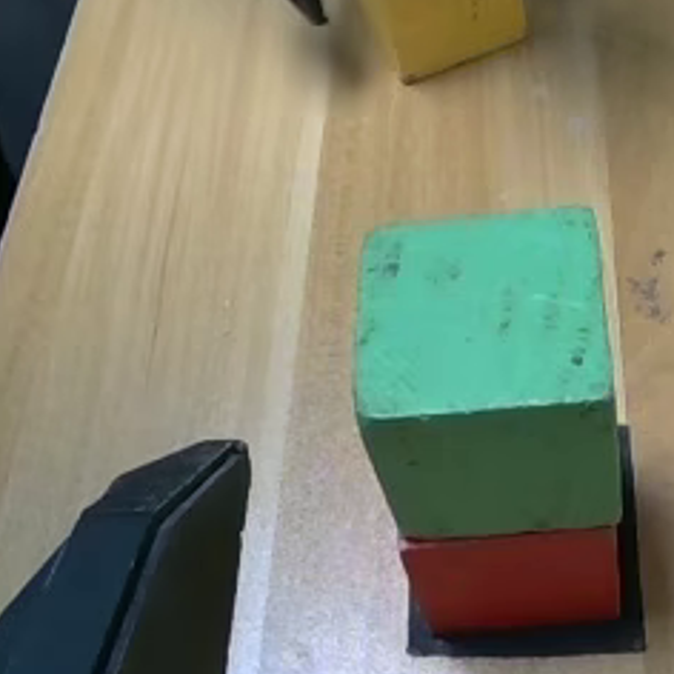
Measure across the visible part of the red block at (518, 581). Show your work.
True size: about 3.9 cm
Edges: (412, 590), (620, 574)
Apparent size = sqrt((620 - 412)^2 + (590 - 574)^2) = 209 px
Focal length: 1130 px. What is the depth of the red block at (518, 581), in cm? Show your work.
Distance from the camera = focal length * true size / apparent size = 1130 * 3.9 / 209 = 21.1 cm
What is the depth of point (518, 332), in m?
0.18
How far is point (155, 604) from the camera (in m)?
0.10
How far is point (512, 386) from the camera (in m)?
0.17
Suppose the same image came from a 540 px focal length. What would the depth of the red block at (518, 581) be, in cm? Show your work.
Distance from the camera = focal length * true size / apparent size = 540 * 3.9 / 209 = 10.1 cm
